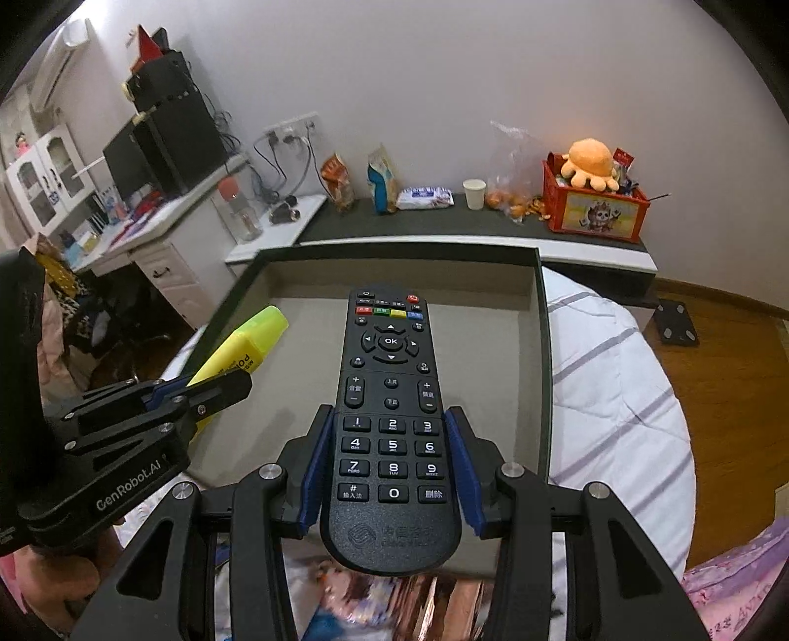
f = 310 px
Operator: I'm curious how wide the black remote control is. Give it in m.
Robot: 0.041
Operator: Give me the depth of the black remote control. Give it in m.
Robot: 0.082
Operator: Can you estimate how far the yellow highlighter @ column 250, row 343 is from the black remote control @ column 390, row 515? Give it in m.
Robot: 0.124
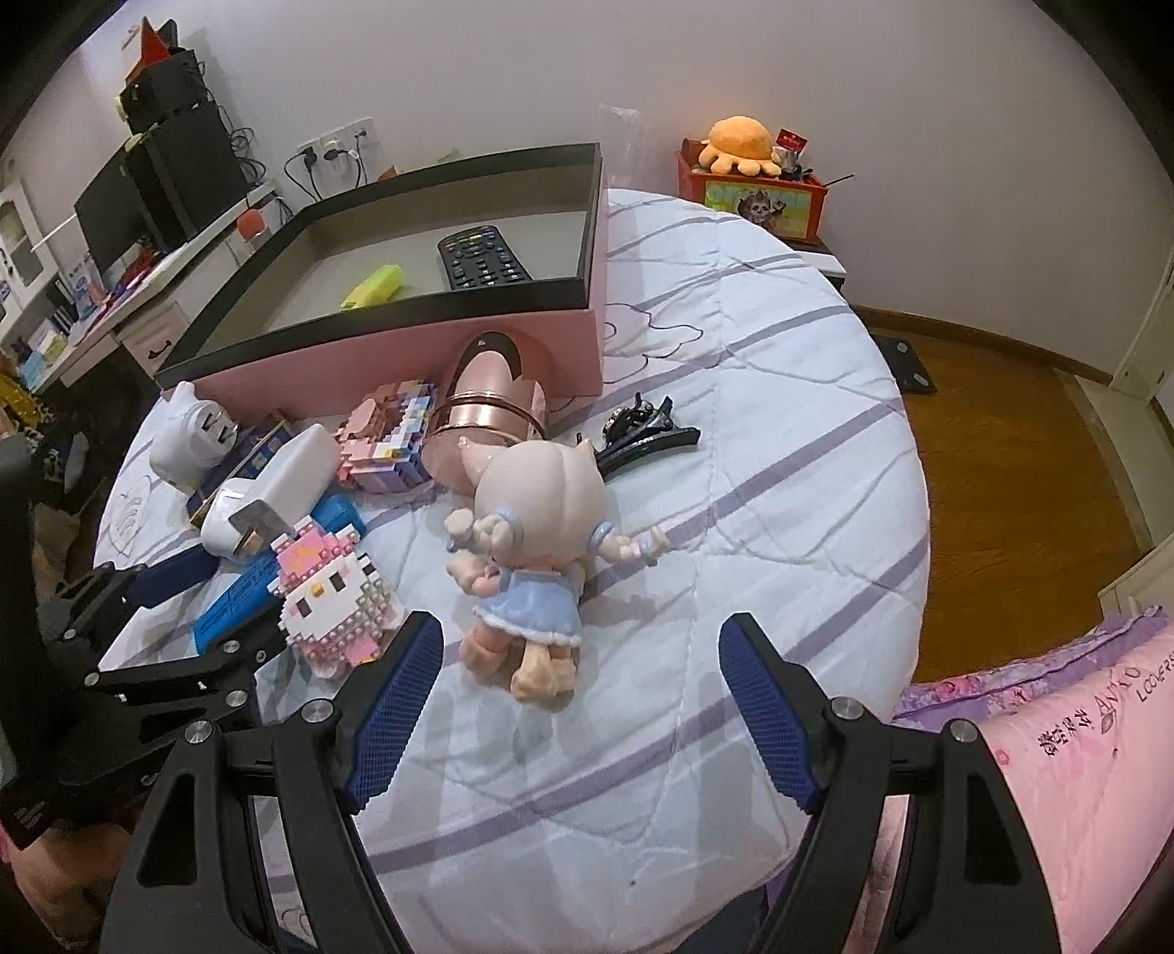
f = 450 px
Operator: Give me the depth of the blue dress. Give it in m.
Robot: 0.126
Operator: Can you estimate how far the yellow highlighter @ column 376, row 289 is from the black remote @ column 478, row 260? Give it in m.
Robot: 0.069
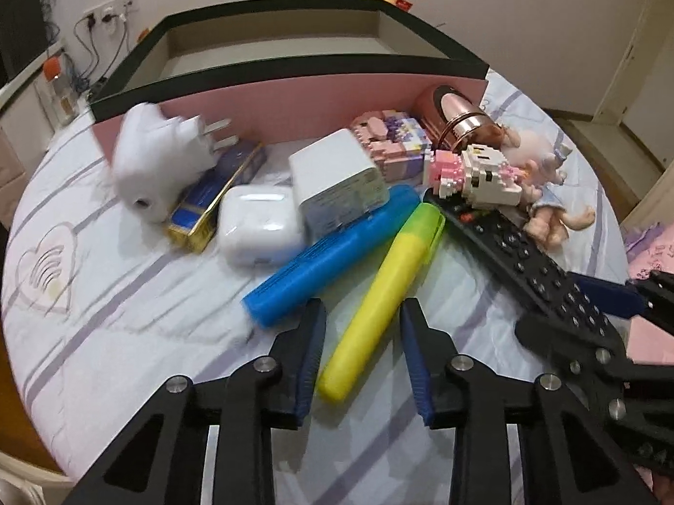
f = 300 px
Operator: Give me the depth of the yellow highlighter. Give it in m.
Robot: 0.127
